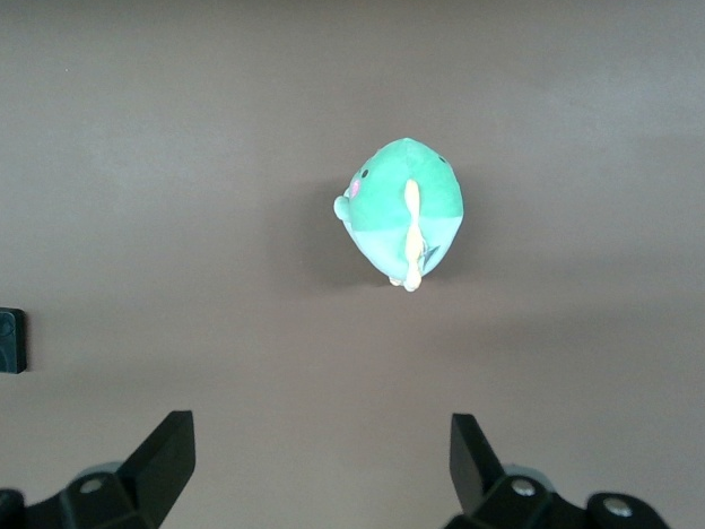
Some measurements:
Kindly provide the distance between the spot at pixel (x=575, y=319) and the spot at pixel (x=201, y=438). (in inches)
20.5
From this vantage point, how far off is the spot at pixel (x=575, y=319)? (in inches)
21.9
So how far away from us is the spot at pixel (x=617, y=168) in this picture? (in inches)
20.9
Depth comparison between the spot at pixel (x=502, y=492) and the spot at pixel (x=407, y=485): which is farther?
spot at pixel (x=407, y=485)
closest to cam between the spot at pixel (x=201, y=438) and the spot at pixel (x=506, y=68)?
spot at pixel (x=506, y=68)
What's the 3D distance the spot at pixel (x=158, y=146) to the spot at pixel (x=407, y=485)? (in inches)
21.7
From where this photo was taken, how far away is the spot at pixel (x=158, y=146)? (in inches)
21.1
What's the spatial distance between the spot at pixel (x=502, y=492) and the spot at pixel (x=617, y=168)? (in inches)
21.4
